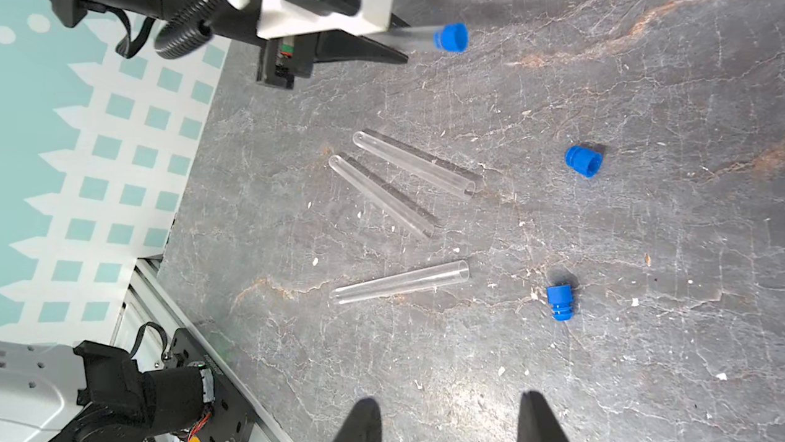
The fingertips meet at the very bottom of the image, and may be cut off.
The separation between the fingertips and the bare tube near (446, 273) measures two hundred twenty-eight millimetres.
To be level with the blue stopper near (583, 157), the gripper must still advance one hundred ninety millimetres.
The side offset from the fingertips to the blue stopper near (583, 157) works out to eighty-nine millimetres right.
